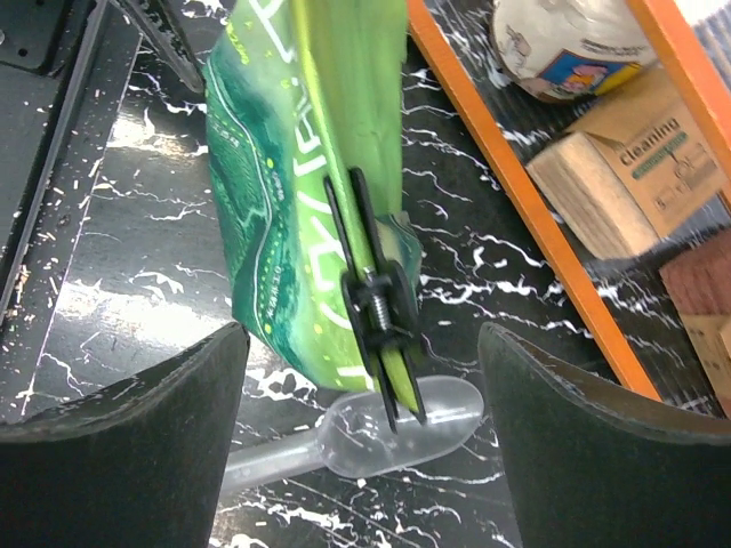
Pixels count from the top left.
Operator: Not the pixel distance, the real one: how far is the point at <24, 281> from the point at <409, 368>?
Robot: 325mm
Operator: The point at <641, 39> and the point at <409, 368>: which of them is farther from the lens?
Robot: the point at <641, 39>
Operator: How far does the point at <59, 364> lie from the point of view of this shot?
Robot: 328mm
Operator: Is the camera more than 30mm away from the point at <628, 466>?
Robot: yes
Operator: Tell me how far into the scene the point at <24, 281> sits, measured from the camera.
Robot: 332mm
